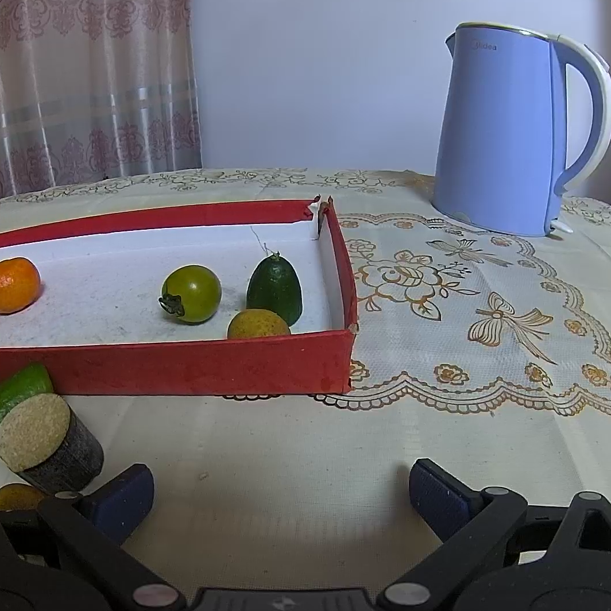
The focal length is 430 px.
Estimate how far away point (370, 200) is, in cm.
45.2
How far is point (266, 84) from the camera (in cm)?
101.6
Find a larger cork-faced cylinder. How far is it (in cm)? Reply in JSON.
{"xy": [45, 444], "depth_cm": 13.4}
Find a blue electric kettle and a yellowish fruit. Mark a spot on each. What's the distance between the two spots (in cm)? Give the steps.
Blue electric kettle: pixel (504, 174), depth ≈ 35.9 cm
Yellowish fruit: pixel (255, 322), depth ≈ 19.8 cm
Difference across the image ≈ 29.2 cm
Depth difference = 35.9 − 19.8 = 16.1 cm
Total distance = √(difference across the image² + depth difference²) = √(29.2² + 16.1²) = 33.3 cm
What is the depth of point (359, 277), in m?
0.293
